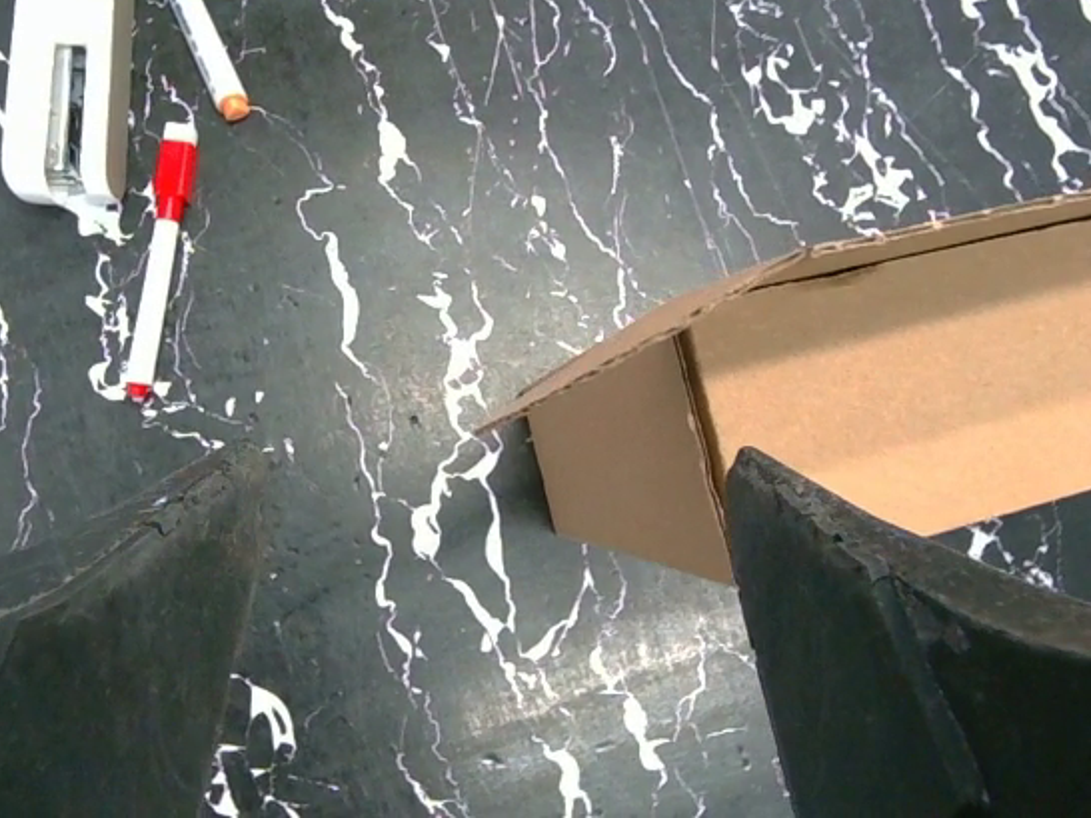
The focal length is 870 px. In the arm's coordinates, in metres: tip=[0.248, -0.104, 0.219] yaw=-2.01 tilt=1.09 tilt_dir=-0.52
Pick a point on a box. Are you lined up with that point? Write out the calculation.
Box: pixel (998, 359)
Where the gripper would land if lowered straight down: (422, 495)
Offset right in the picture ≈ 0.115 m
Offset up in the picture ≈ 0.023 m
Picture right, in the arm's axes = (cos(yaw), sin(yaw)) = (cos(-2.01), sin(-2.01)) = (-0.425, -0.905)
Picture up, in the arm's axes = (-sin(yaw), cos(yaw)) = (0.905, -0.425)
Move = offset right · picture right + offset up · picture up = 0.115 · (-0.425, -0.905) + 0.023 · (0.905, -0.425) = (-0.028, -0.114) m
Target = tip + move = (0.248, -0.104) + (-0.028, -0.114) = (0.220, -0.218) m
Distance to move = √((-0.028)² + (-0.114)²) = 0.117 m
Lined up (within 0.02 m)? 0.117 ≥ 0.02, so no
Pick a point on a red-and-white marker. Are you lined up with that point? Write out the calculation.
Red-and-white marker: pixel (178, 147)
Where the gripper would land if lowered straight down: (422, 495)
Offset right in the picture ≈ -0.101 m
Offset up in the picture ≈ 0.138 m
Picture right, in the arm's axes = (cos(yaw), sin(yaw)) = (cos(-2.01), sin(-2.01)) = (-0.425, -0.905)
Picture up, in the arm's axes = (-sin(yaw), cos(yaw)) = (0.905, -0.425)
Move = offset right · picture right + offset up · picture up = -0.101 · (-0.425, -0.905) + 0.138 · (0.905, -0.425) = (0.168, 0.033) m
Target = tip + move = (0.248, -0.104) + (0.168, 0.033) = (0.416, -0.071) m
Distance to move = √(0.168² + 0.033²) = 0.171 m
Lined up (within 0.02 m)? 0.171 ≥ 0.02, so no
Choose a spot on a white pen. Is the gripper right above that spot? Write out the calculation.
White pen: pixel (214, 63)
Where the gripper would land if lowered straight down: (422, 495)
Offset right in the picture ≈ -0.091 m
Offset up in the picture ≈ 0.177 m
Picture right, in the arm's axes = (cos(yaw), sin(yaw)) = (cos(-2.01), sin(-2.01)) = (-0.425, -0.905)
Picture up, in the arm's axes = (-sin(yaw), cos(yaw)) = (0.905, -0.425)
Move = offset right · picture right + offset up · picture up = -0.091 · (-0.425, -0.905) + 0.177 · (0.905, -0.425) = (0.199, 0.007) m
Target = tip + move = (0.248, -0.104) + (0.199, 0.007) = (0.447, -0.097) m
Distance to move = √(0.199² + 0.007²) = 0.199 m
Lined up (within 0.02 m)? 0.199 ≥ 0.02, so no
